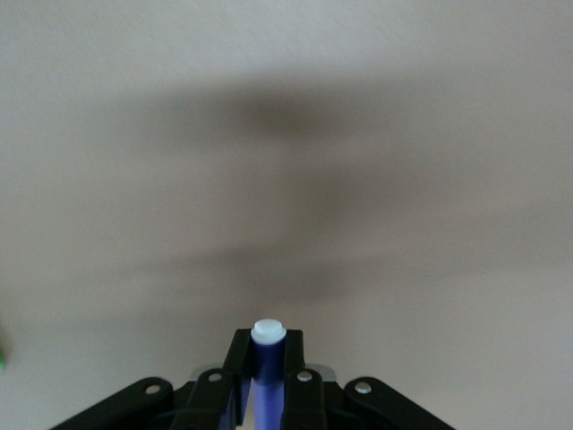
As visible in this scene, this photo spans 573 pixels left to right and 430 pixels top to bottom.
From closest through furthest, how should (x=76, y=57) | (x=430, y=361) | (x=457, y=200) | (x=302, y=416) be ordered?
(x=302, y=416) → (x=76, y=57) → (x=457, y=200) → (x=430, y=361)

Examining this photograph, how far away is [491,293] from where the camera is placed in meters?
0.225

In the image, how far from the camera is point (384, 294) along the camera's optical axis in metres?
0.224

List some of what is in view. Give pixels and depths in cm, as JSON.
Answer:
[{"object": "purple pen", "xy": [263, 375], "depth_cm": 14.8}]

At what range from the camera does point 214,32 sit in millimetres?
157

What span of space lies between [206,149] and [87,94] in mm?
62

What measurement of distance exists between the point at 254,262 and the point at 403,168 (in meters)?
0.101

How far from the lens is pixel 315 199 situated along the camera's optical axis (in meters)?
0.195

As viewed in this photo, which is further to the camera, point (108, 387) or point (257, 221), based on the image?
point (108, 387)

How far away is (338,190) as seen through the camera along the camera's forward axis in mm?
192

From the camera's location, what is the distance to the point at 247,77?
166 mm

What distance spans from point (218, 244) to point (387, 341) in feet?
0.447

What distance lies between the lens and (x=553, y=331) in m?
0.240

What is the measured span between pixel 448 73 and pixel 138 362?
26.7 cm

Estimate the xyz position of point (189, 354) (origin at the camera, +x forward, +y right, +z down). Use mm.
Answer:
(245, -71, 96)

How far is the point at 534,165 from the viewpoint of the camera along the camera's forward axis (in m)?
0.187

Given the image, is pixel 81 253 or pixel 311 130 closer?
pixel 311 130

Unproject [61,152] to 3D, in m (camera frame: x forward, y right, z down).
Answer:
(0.181, -0.120, -0.035)
